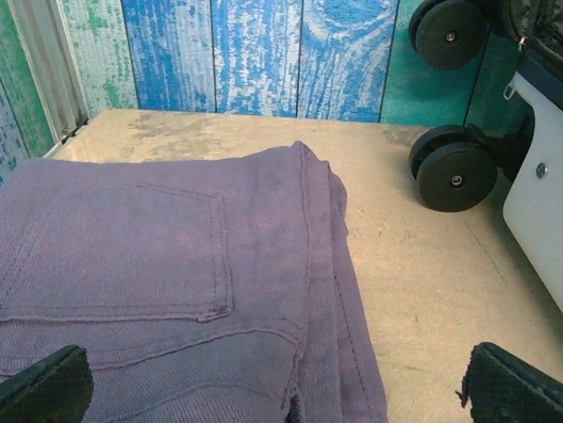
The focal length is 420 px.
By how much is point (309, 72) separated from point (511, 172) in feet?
0.783

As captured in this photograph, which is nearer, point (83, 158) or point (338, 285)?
point (338, 285)

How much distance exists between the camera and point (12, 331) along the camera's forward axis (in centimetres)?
19.7

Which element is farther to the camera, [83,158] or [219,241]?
[83,158]

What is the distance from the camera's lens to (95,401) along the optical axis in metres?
0.163

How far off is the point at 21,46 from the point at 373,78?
0.370 m

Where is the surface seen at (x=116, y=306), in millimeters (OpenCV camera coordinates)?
(-85, 49, 211)

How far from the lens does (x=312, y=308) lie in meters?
0.215

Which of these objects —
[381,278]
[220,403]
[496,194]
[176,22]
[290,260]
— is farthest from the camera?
[176,22]

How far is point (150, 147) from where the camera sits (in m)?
0.407

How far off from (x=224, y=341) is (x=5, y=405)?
4.67 inches

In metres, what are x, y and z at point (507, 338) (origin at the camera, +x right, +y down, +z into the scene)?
(0.129, 0.073, 0.236)

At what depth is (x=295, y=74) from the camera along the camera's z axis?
463 millimetres

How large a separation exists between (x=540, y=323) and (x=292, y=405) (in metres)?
0.171

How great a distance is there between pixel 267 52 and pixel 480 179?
26.1cm

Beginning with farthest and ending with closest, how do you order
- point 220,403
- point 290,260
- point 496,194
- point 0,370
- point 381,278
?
point 496,194, point 381,278, point 290,260, point 0,370, point 220,403

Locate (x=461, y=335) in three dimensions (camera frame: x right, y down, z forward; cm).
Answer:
(10.3, 7.1, 23.7)

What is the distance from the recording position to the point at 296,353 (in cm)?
18.3

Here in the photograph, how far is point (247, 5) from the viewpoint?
0.429 m

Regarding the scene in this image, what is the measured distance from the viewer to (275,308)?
0.670 ft

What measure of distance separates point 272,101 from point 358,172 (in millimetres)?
158

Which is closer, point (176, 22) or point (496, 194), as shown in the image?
point (496, 194)

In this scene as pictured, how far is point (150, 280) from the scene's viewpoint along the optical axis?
227 mm
